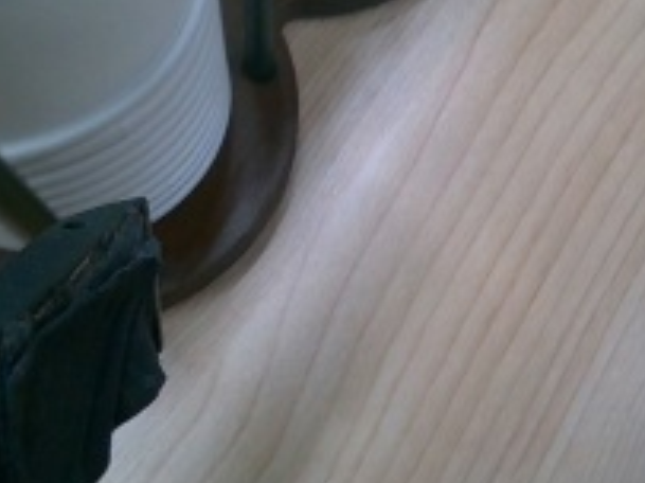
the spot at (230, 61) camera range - 173 mm.
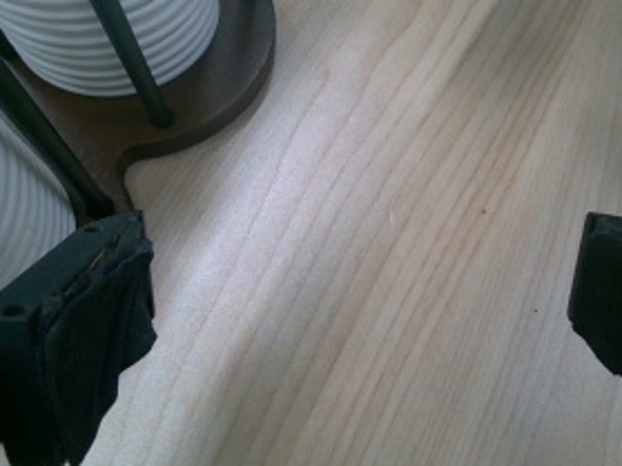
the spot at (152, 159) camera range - 173 mm.
